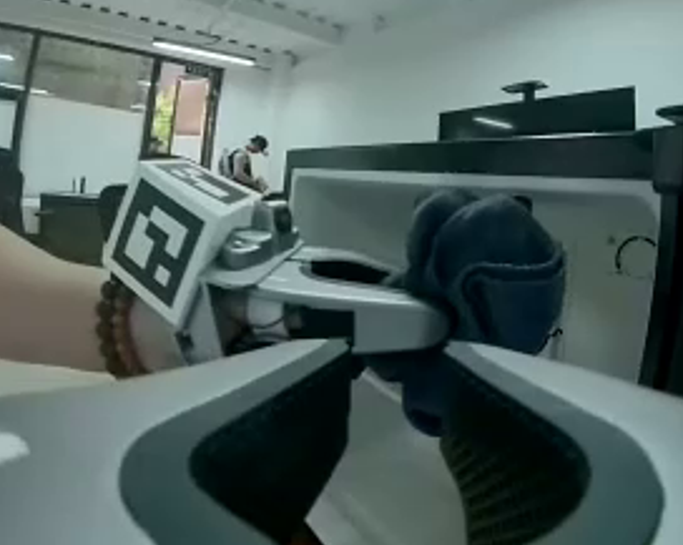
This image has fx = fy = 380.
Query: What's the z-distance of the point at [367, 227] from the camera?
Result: In this image, the depth of the point at [367, 227] is roughly 0.49 meters.
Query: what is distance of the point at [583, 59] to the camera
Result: From where the picture was taken, the point at [583, 59] is about 1.69 meters away.
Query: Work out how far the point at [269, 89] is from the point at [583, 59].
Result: Measured in 3D, the distance from the point at [269, 89] to the point at [583, 59] is 3.65 meters.
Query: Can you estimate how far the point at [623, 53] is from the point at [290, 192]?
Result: The distance from the point at [290, 192] to the point at [623, 53] is 2.18 meters.
